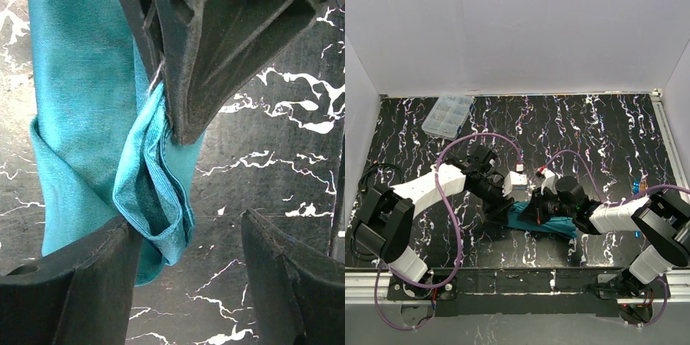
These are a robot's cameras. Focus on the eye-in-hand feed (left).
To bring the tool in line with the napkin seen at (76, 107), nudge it left.
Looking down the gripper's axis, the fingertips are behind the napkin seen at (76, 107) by 55 millimetres.
